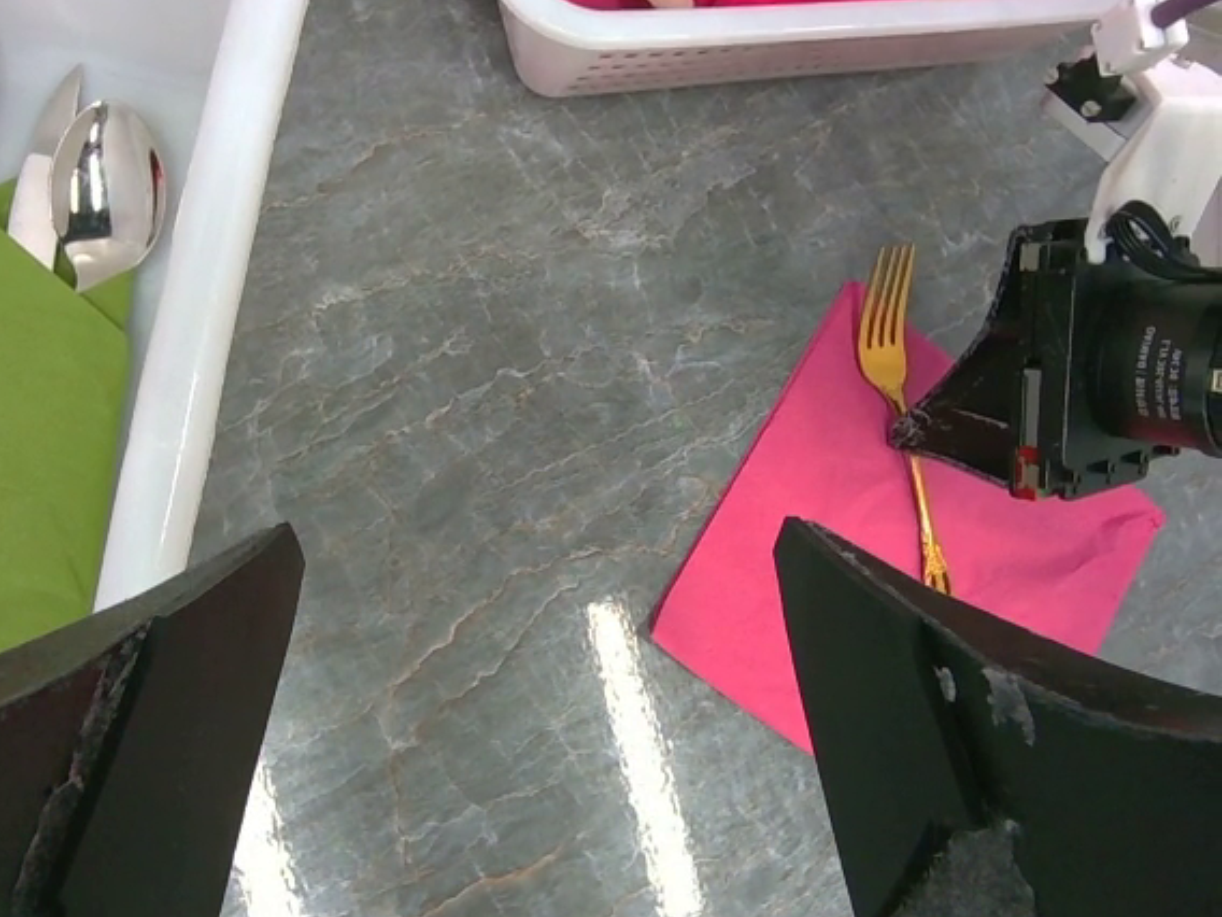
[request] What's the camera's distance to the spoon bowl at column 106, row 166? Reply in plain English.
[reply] Along the camera's viewing axis, the spoon bowl at column 106, row 166 is 31 cm out.
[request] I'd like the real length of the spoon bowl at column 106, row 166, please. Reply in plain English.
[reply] Tip to tip, the spoon bowl at column 106, row 166 measures about 6 cm.
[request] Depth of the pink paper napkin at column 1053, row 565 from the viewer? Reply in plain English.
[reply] Measured from the camera, the pink paper napkin at column 1053, row 565 is 41 cm away.
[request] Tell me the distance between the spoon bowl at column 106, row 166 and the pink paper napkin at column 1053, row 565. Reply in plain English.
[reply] The vector from the spoon bowl at column 106, row 166 to the pink paper napkin at column 1053, row 565 has a length of 45 cm.
